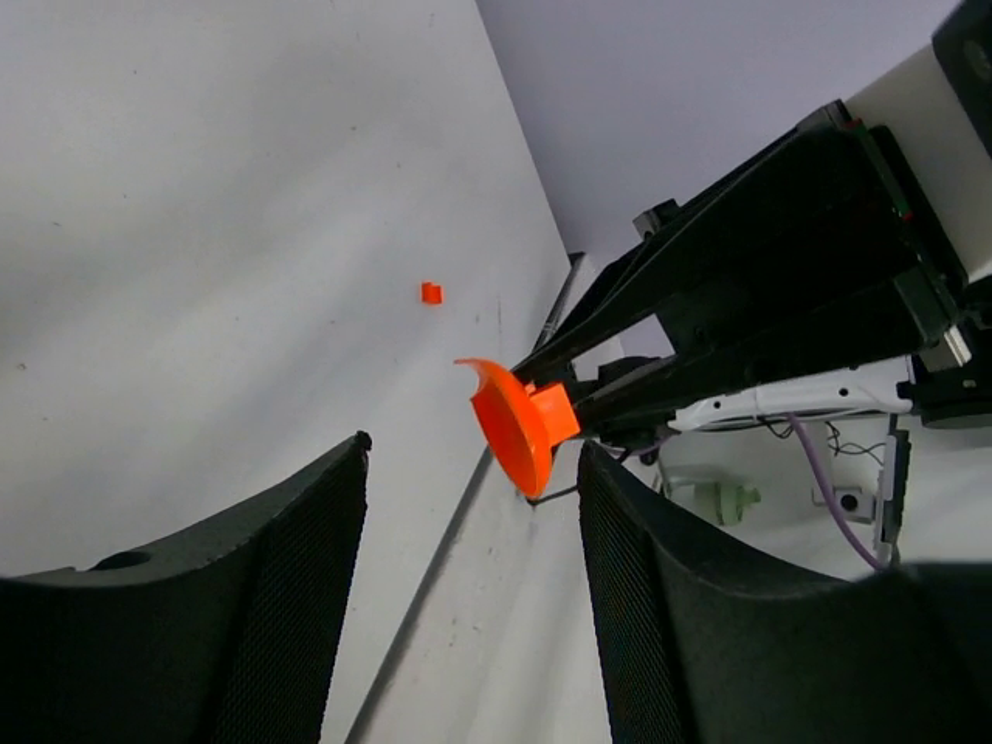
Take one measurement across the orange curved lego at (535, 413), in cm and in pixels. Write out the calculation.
Real size ~ 2.8 cm
Edge pixels: (484, 434), (569, 400)
Apparent size = sqrt((569 - 484)**2 + (434 - 400)**2) = 92 px
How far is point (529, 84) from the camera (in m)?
0.730
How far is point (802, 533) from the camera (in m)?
0.994
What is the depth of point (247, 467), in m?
0.332
